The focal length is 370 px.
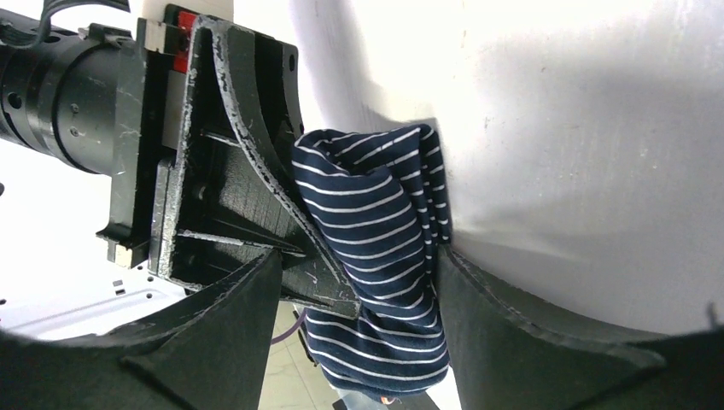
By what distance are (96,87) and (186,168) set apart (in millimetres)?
48

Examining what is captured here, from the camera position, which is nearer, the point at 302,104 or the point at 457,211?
the point at 457,211

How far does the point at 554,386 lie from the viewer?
61 millimetres

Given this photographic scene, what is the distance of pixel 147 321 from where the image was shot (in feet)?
0.259

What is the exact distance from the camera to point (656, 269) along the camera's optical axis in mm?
76

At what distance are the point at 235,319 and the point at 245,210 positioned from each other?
0.061 metres

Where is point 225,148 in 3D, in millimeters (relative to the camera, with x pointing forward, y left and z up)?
(144, 50, 22)

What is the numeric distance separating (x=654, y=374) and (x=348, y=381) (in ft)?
0.453

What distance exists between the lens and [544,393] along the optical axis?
6.4 cm

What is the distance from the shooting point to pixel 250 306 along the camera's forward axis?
0.361 feet

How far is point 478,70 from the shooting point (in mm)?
99

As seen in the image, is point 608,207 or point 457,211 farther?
point 457,211

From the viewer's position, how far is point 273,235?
0.498 ft

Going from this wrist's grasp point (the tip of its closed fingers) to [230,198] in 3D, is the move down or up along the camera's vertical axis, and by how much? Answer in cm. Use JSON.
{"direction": "up", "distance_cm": 2.1}

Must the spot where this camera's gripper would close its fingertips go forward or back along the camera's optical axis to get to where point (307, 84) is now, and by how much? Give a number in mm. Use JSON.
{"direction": "forward", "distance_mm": 67}

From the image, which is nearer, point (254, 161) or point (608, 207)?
point (608, 207)

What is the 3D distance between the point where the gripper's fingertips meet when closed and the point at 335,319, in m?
0.035

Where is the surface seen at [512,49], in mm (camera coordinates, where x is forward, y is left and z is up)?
(87, -37, 37)

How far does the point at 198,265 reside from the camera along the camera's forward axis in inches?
6.10

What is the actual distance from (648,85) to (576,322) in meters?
0.046

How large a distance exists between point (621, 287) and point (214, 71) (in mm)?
140

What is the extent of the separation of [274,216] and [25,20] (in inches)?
5.02

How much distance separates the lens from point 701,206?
65 mm

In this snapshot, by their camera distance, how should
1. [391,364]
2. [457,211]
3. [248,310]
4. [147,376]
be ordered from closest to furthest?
[147,376] → [248,310] → [457,211] → [391,364]

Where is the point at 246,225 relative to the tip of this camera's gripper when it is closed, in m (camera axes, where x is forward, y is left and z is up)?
(0.003, 0.044, 0.009)

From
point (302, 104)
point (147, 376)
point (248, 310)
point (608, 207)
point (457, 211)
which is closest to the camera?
point (147, 376)

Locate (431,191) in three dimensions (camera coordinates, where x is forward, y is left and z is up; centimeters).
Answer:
(13.4, -2.7, 0.5)
